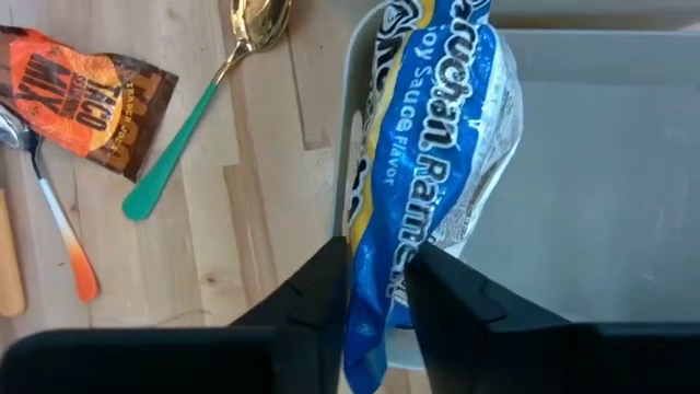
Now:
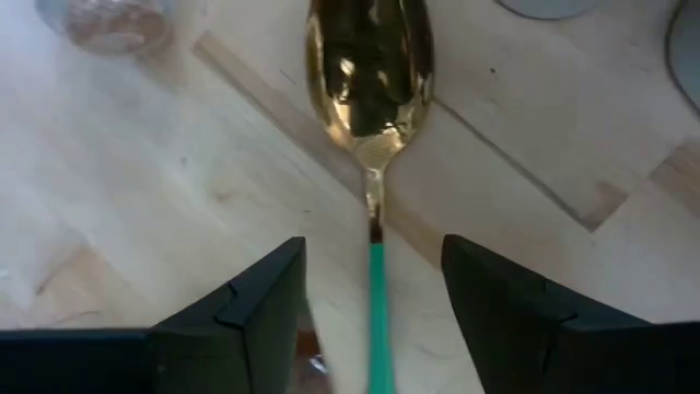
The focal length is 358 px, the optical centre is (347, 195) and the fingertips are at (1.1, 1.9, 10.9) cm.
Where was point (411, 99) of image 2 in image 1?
[278, 19]
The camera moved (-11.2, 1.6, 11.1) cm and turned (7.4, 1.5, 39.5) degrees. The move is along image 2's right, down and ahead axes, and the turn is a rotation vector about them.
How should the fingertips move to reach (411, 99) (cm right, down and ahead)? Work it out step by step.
Match in image 1: (278, 19)
Lens distortion: small
Corrected for the turn = (278, 19) rotated by (-7.4, -1.5, -39.5) degrees = (194, 151)
Shift in x = 194 - 411 = -217 px
Pixels from centre = 194 - 347 = -153 px
Depth = (focal length * move right - pixels from centre * move ahead) / shift = (358 * (-11.2) - (-153) * 11.1) / (-217) = (-4009.6 - (-1698.3)) / (-217) = -2311.3 / (-217) = 10.7 cm
Right of the camera = (x - centre x) * depth / focal length = (411 - 347) * 10.7 / 358 = 1.9 cm
Down from the camera = (y - centre y) * depth / focal length = (99 - 195) * 10.7 / 358 = -2.9 cm
From the fingertips = (right, down, depth) - fingertips = (1.9, -2.9, 10.7) - (1.1, 1.9, 10.9) = (0.8, -4.8, -0.2) cm
Would closing now pinch that exact spot? no
